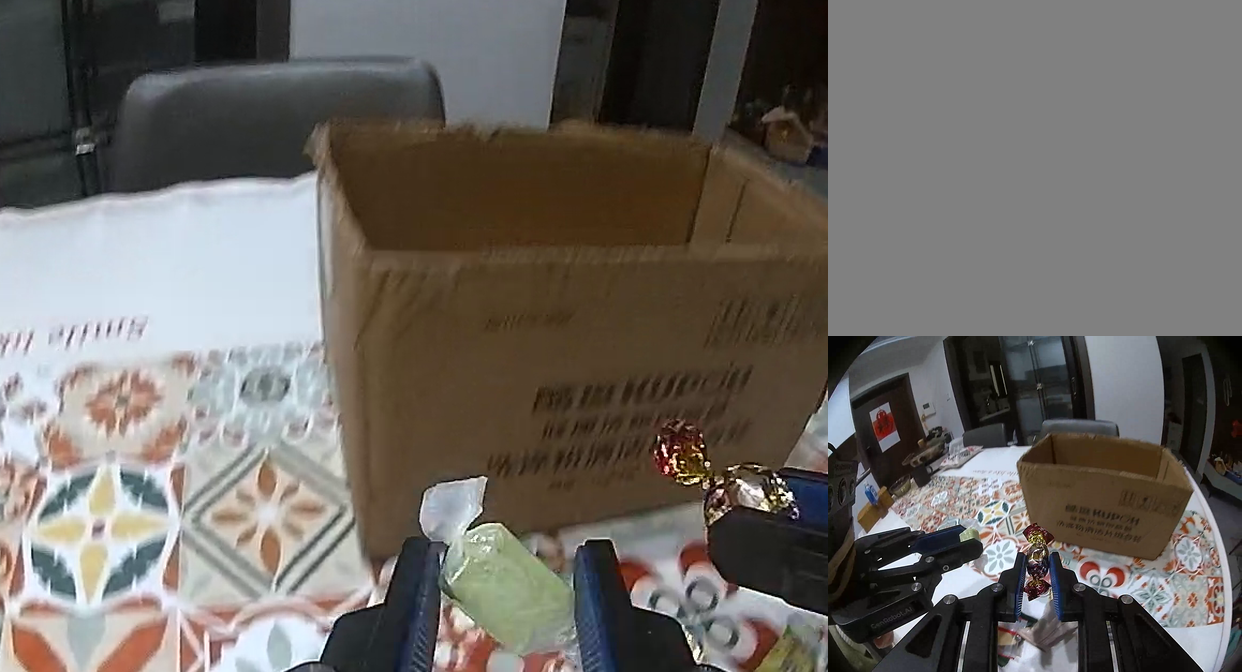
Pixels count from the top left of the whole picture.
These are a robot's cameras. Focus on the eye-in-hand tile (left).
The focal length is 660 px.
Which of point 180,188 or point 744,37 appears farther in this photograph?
point 744,37

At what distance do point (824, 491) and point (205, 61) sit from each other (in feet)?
4.91

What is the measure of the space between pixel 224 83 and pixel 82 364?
39.7 centimetres

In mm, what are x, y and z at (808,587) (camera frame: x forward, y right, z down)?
(108, 78, 50)

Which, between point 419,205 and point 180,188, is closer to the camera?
point 419,205

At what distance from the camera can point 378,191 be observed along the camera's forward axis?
33.8 cm

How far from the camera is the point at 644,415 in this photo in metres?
0.26

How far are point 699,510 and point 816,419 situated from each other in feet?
0.46

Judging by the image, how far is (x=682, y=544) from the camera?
29.9 centimetres

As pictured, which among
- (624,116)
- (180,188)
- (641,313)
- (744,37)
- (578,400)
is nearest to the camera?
(641,313)

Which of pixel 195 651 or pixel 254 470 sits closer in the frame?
pixel 195 651

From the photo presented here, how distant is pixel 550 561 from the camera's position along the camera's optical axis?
0.957 ft

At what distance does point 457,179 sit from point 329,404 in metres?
0.15

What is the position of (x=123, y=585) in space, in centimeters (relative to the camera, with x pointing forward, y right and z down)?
(27.3, -14.0, 11.2)

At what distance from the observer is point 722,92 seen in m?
2.41

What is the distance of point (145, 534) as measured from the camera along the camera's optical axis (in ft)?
0.98

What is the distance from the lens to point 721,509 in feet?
0.45

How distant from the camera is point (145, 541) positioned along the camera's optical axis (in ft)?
0.97

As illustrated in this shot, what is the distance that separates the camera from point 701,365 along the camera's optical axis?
252mm

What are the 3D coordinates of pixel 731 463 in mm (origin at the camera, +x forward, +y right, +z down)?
(302, 160, 64)

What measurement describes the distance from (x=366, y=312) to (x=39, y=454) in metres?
0.26

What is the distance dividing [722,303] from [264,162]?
0.57 meters

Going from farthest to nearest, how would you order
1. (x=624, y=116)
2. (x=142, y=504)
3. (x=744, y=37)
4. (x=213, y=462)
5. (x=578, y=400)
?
(x=624, y=116) → (x=744, y=37) → (x=213, y=462) → (x=142, y=504) → (x=578, y=400)
